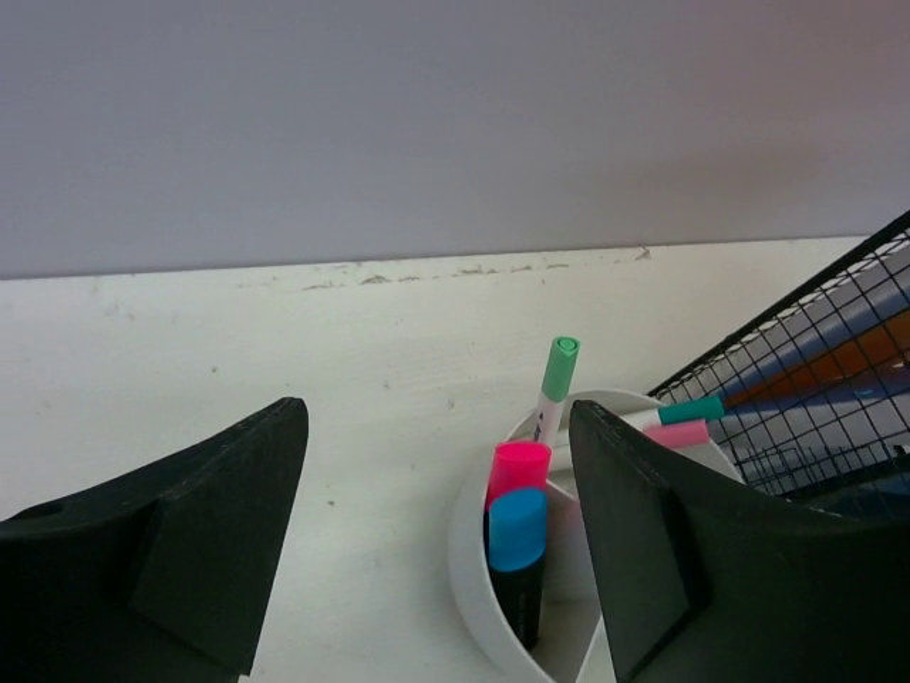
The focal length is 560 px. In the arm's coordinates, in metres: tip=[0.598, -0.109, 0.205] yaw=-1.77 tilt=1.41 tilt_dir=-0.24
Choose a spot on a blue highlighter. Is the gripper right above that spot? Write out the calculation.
Blue highlighter: at (515, 531)
Going straight down, the gripper lands at: (368, 544)
Error right in the picture ~ 0.052 m
Error up in the picture ~ -0.011 m, ignoring height (the point only appears above the landing spot because of the viewpoint)
Picture right, in the arm's axes = (cos(yaw), sin(yaw)) = (cos(-1.77), sin(-1.77)) = (-0.198, -0.980)
Picture up, in the arm's axes = (-sin(yaw), cos(yaw)) = (0.980, -0.198)
Move = error right * picture right + error up * picture up = 0.052 * (-0.198, -0.980) + (-0.011) * (0.980, -0.198) = (-0.021, -0.049) m
Goal = tip + move = (0.598, -0.109) + (-0.021, -0.049) = (0.577, -0.158) m
Length of the move = sqrt((-0.021)**2 + (-0.049)**2) = 0.053 m
Lined up (within 0.02 m)? 0.053 >= 0.02, so no
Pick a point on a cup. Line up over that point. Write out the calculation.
Cup: at (477, 571)
Going straight down, the gripper lands at: (368, 544)
Error right in the picture ~ 0.041 m
Error up in the picture ~ -0.024 m
Picture right, in the arm's axes = (cos(yaw), sin(yaw)) = (cos(-1.77), sin(-1.77)) = (-0.198, -0.980)
Picture up, in the arm's axes = (-sin(yaw), cos(yaw)) = (0.980, -0.198)
Move = error right * picture right + error up * picture up = 0.041 * (-0.198, -0.980) + (-0.024) * (0.980, -0.198) = (-0.032, -0.035) m
Goal = tip + move = (0.598, -0.109) + (-0.032, -0.035) = (0.566, -0.144) m
Length of the move = sqrt((-0.032)**2 + (-0.035)**2) = 0.047 m
Lined up to begin with (within 0.02 m)? 0.047 >= 0.02, so no
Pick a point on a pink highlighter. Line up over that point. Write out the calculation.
Pink highlighter: at (519, 467)
Going straight down, the gripper lands at: (368, 544)
Error right in the picture ~ 0.052 m
Error up in the picture ~ 0.015 m
Picture right, in the arm's axes = (cos(yaw), sin(yaw)) = (cos(-1.77), sin(-1.77)) = (-0.198, -0.980)
Picture up, in the arm's axes = (-sin(yaw), cos(yaw)) = (0.980, -0.198)
Move = error right * picture right + error up * picture up = 0.052 * (-0.198, -0.980) + 0.015 * (0.980, -0.198) = (0.004, -0.054) m
Goal = tip + move = (0.598, -0.109) + (0.004, -0.054) = (0.602, -0.163) m
Length of the move = sqrt(0.004**2 + (-0.054)**2) = 0.054 m
Lined up to begin with (within 0.02 m)? 0.054 >= 0.02, so no
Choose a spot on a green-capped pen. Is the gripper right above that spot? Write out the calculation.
Green-capped pen: at (562, 367)
Going straight down, the gripper lands at: (368, 544)
Error right in the picture ~ 0.068 m
Error up in the picture ~ 0.054 m
Picture right, in the arm's axes = (cos(yaw), sin(yaw)) = (cos(-1.77), sin(-1.77)) = (-0.198, -0.980)
Picture up, in the arm's axes = (-sin(yaw), cos(yaw)) = (0.980, -0.198)
Move = error right * picture right + error up * picture up = 0.068 * (-0.198, -0.980) + 0.054 * (0.980, -0.198) = (0.039, -0.077) m
Goal = tip + move = (0.598, -0.109) + (0.039, -0.077) = (0.637, -0.186) m
Length of the move = sqrt(0.039**2 + (-0.077)**2) = 0.086 m
Lined up (within 0.02 m)? 0.086 >= 0.02, so no
